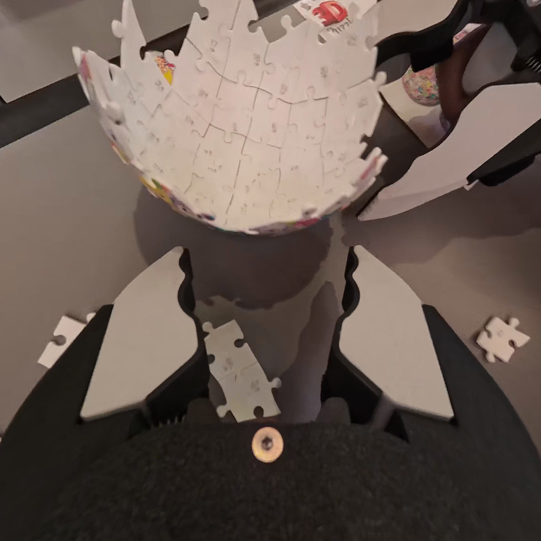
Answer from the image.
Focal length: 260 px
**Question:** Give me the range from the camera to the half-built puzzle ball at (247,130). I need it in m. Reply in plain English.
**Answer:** Relative to the camera, the half-built puzzle ball at (247,130) sits at a depth of 0.158m.

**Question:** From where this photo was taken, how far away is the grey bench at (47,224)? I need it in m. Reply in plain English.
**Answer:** The range from the camera to the grey bench at (47,224) is 0.148m.

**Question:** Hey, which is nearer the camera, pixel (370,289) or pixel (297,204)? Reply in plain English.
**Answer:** The nearer to the camera, of pixel (370,289) and pixel (297,204), is pixel (370,289).

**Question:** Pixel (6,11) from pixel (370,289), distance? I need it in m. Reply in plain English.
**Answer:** Straight-line distance, pixel (6,11) to pixel (370,289): 0.286m.

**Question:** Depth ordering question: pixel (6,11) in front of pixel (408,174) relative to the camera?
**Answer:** No.

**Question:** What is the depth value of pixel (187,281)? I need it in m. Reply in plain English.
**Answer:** The distance between the lens and pixel (187,281) is 0.099m.

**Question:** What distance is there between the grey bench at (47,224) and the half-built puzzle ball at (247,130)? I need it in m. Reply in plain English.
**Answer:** The actual distance between the grey bench at (47,224) and the half-built puzzle ball at (247,130) is close to 0.129m.

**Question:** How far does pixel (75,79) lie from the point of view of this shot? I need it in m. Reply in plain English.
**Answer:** The estimated depth of pixel (75,79) from the camera is 0.167m.

